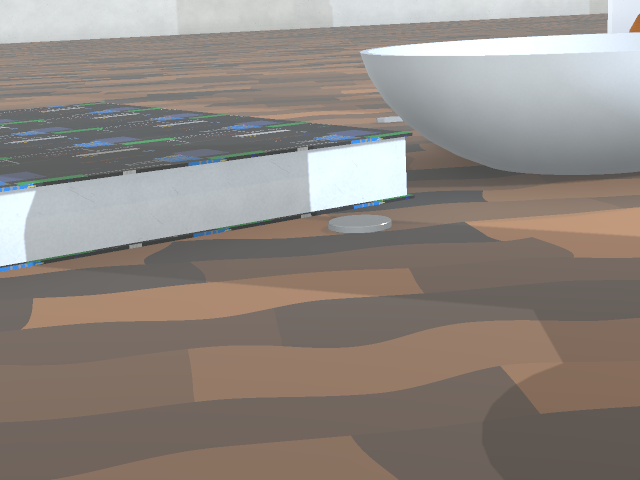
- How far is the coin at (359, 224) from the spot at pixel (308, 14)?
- 122.8 in
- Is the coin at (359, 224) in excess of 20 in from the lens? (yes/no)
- No
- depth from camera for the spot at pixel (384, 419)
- 6.7 in
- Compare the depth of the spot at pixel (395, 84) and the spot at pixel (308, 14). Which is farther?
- The spot at pixel (308, 14)
